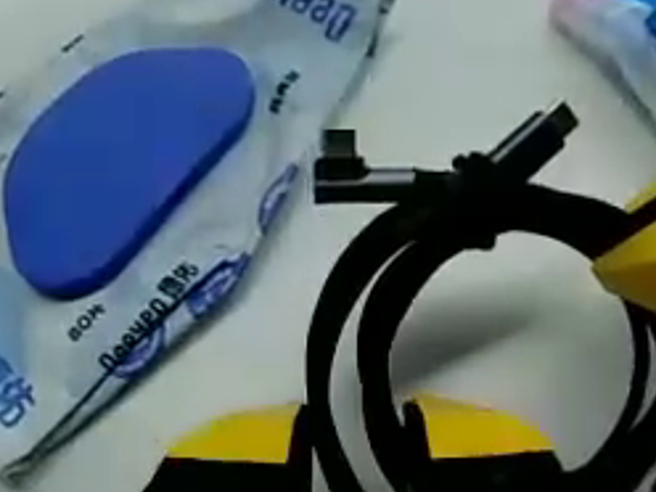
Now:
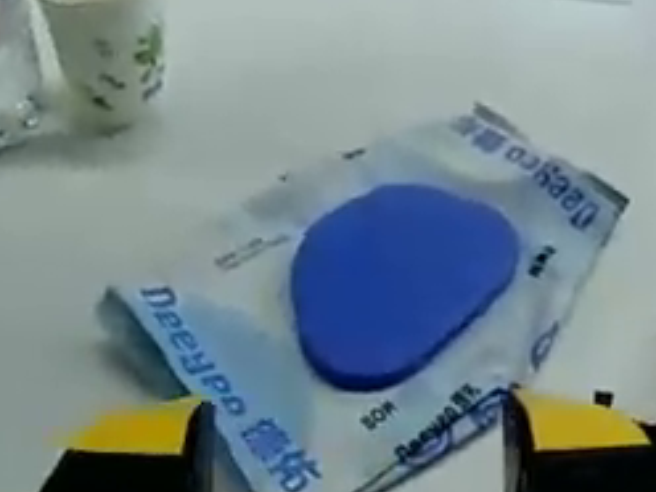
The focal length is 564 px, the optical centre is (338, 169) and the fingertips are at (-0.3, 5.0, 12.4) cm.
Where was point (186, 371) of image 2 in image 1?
out of view
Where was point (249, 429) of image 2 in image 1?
out of view
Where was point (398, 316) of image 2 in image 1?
[108, 203]
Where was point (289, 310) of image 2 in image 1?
[4, 231]
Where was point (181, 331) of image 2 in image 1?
out of view
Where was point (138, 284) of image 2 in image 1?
out of view
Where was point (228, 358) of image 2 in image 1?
out of view
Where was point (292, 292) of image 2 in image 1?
[5, 211]
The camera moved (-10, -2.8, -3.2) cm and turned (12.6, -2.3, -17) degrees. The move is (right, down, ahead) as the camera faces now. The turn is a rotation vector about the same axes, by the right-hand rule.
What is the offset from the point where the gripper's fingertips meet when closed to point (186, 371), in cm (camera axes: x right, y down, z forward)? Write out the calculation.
In image 1: out of view, so can't triangulate
Estimated depth ≈ 17.1 cm
Right of the camera ≈ -5.0 cm
Down from the camera ≈ 6.6 cm
Offset = (right, down, depth) − fingertips = (-5.0, 6.6, 17.1) − (-0.3, 5.0, 12.4) = (-4.7, 1.6, 4.7) cm
Is that point where the fingertips would close? no
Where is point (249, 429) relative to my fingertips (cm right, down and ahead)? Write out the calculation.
In image 1: out of view, so can't triangulate
Estimated depth ≈ 16.9 cm
Right of the camera ≈ -2.9 cm
Down from the camera ≈ 8.5 cm
Offset = (right, down, depth) − fingertips = (-2.9, 8.5, 16.9) − (-0.3, 5.0, 12.4) = (-2.6, 3.5, 4.5) cm
Is that point where the fingertips would close? no
